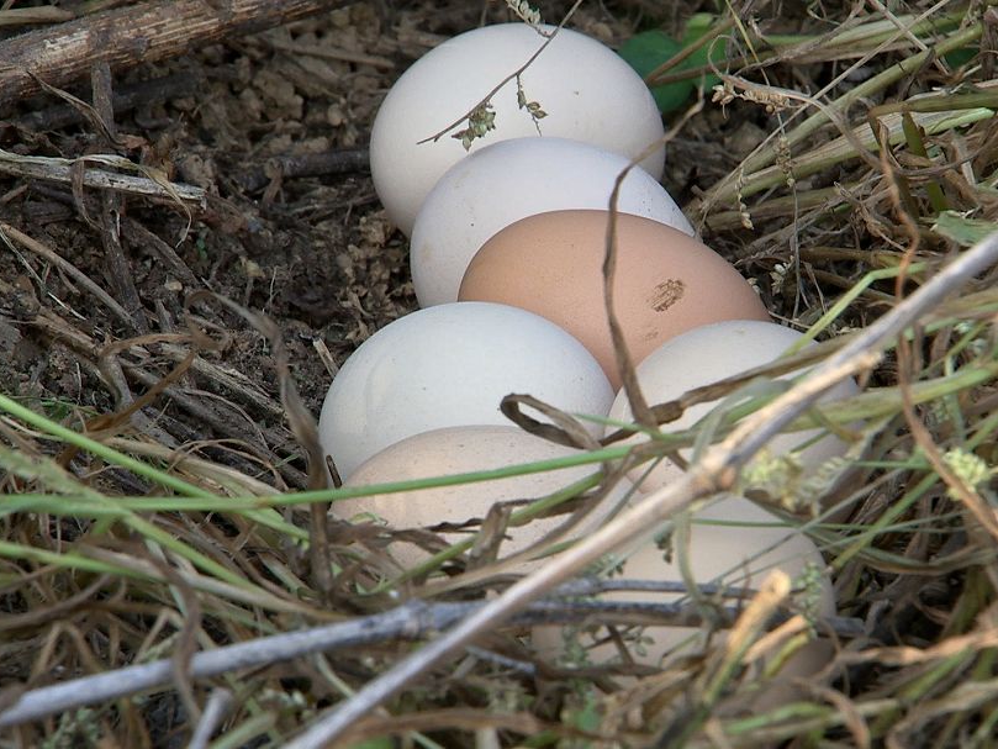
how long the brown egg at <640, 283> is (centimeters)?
5.6

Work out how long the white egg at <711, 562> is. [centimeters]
4.5

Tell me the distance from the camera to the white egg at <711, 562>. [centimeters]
30.8

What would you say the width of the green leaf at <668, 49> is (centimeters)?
1.8

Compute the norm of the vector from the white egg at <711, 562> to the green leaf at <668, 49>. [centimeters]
18.9

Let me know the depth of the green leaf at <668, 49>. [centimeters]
46.4

